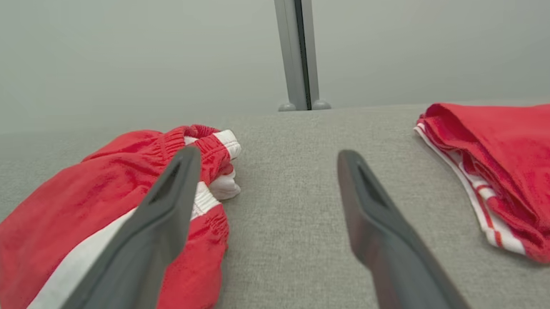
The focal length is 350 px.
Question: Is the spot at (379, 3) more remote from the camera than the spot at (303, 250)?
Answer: Yes

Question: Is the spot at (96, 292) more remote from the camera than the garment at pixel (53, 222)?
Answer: No

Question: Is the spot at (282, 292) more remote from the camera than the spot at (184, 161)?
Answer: Yes

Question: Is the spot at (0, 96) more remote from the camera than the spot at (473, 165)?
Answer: Yes

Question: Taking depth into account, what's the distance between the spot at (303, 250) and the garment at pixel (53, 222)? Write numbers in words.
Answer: Sixteen centimetres

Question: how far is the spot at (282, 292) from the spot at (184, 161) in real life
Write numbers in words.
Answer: Fourteen centimetres

